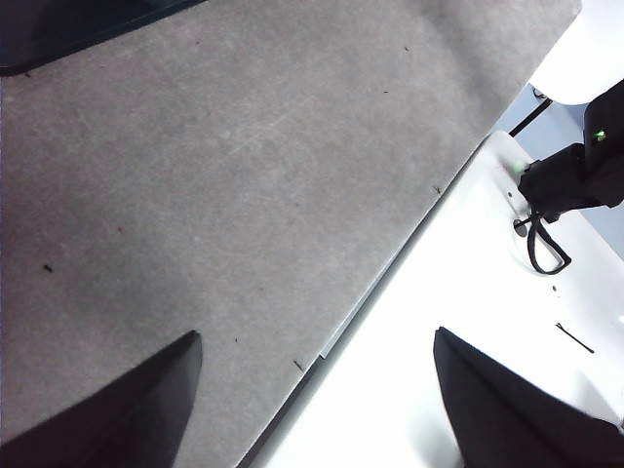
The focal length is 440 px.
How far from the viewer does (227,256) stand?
295mm

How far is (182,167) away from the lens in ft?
0.981

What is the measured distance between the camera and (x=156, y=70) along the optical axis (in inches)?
12.32

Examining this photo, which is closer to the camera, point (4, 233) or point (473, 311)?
point (4, 233)

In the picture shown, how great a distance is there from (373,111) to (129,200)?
23.6cm

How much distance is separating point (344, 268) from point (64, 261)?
185mm

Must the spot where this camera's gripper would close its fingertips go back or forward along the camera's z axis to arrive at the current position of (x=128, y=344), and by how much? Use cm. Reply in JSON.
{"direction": "forward", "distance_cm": 12.5}

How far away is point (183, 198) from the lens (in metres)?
0.292

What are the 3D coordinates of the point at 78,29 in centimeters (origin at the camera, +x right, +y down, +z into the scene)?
(-15.7, -13.4, 29.0)

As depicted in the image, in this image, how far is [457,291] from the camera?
0.388 meters

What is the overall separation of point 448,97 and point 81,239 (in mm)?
382

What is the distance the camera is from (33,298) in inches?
9.19

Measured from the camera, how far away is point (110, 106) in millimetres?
288

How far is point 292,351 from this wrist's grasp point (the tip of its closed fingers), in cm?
18.0

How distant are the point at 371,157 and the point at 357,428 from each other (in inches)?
8.67

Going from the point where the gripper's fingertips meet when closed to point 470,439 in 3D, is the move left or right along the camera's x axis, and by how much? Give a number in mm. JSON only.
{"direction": "right", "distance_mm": 32}

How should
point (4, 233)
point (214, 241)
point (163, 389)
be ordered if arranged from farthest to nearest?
point (214, 241) > point (4, 233) > point (163, 389)

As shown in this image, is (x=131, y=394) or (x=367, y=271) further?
(x=367, y=271)

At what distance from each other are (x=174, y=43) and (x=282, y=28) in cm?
10.3

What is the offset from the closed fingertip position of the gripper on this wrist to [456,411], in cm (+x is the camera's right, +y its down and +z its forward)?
(3.1, 1.2, -1.8)

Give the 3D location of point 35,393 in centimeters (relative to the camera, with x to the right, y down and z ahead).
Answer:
(-14.1, 7.9, 22.1)

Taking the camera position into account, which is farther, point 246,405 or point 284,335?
point 284,335

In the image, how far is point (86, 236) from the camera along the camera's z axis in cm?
25.6

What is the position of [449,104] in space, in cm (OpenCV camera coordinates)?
(13.9, -13.9, 47.4)

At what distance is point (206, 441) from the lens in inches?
9.93

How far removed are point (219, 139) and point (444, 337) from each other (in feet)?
0.822

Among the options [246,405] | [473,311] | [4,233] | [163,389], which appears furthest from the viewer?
[473,311]
